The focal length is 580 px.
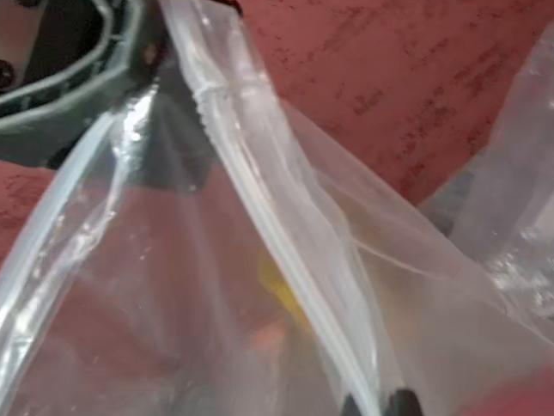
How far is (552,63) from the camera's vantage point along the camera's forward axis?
0.522m

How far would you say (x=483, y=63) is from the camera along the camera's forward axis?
0.687 m

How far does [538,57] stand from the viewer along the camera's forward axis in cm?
53.4

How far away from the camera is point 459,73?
2.254 feet

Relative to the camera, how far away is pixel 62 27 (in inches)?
6.35
